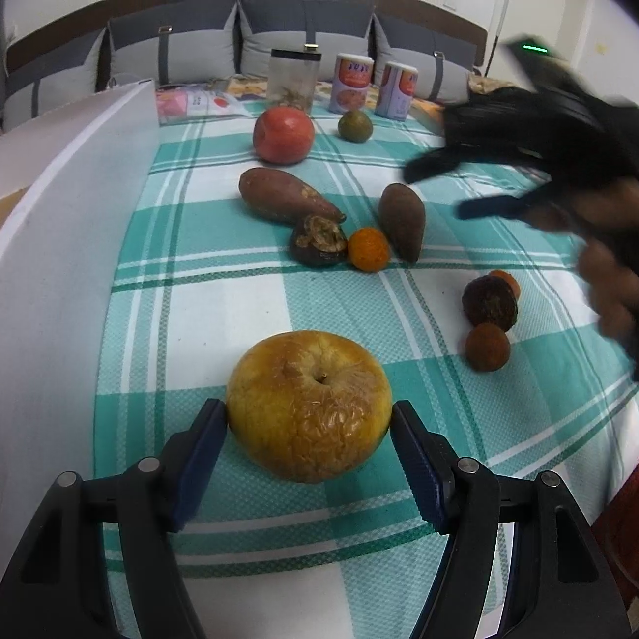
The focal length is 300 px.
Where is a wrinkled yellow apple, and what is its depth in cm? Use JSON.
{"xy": [309, 411], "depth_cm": 9.8}
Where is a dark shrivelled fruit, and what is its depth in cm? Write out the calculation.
Pixel: (318, 240)
Endpoints: (292, 234), (345, 251)
Size in the image = √((345 − 292)² + (251 − 234)²) = 56 px
Actual size ≈ 3.9 cm
Distance from the camera = focal length × actual size / size in the image = 300 × 3.9 / 56 = 20.9 cm
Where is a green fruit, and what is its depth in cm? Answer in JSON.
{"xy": [354, 126], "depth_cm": 34.0}
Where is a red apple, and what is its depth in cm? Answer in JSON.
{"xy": [284, 135], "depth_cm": 26.1}
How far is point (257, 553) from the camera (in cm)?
10.9
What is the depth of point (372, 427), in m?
0.102
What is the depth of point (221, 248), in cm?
21.4
